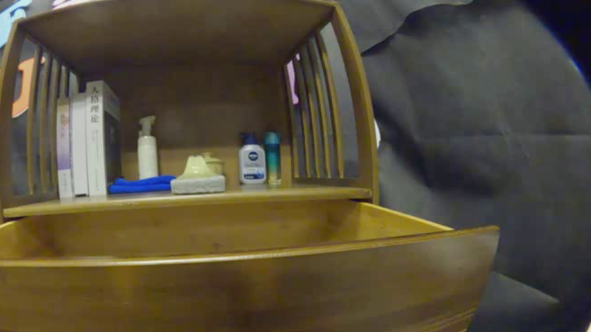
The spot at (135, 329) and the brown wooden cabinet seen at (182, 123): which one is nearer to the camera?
The spot at (135, 329)
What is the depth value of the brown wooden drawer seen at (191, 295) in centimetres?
12.1 cm
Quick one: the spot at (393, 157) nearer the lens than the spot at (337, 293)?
No
